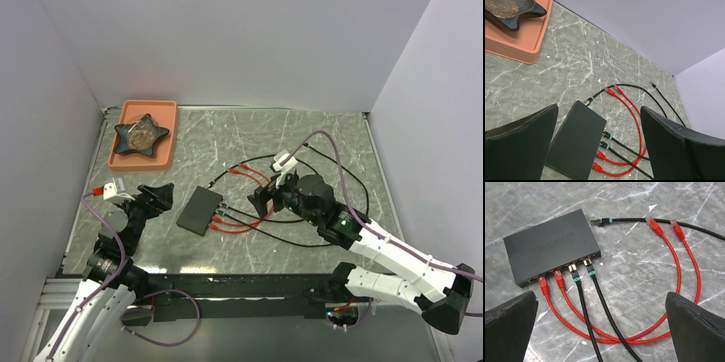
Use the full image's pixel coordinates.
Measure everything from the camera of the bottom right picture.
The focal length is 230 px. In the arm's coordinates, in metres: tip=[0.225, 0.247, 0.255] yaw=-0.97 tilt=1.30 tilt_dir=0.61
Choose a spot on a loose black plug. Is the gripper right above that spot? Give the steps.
Loose black plug: at (601, 221)
Going straight down, the gripper lands at: (614, 341)
Gap right in the picture ≈ -0.025 m
Gap up in the picture ≈ 0.225 m
Picture right, in the arm's axes = (cos(yaw), sin(yaw)) = (cos(-0.97), sin(-0.97)) = (0.565, -0.825)
Picture up, in the arm's axes = (-sin(yaw), cos(yaw)) = (0.825, 0.565)
Move = gap right * picture right + gap up * picture up = -0.025 * (0.565, -0.825) + 0.225 * (0.825, 0.565) = (0.171, 0.148) m
Goal = tip + move = (0.225, 0.247) + (0.171, 0.148) = (0.396, 0.395) m
Distance to move = sqrt(0.171^2 + 0.148^2) = 0.226 m
Lined up (within 0.02 m)? 0.226 >= 0.02, so no
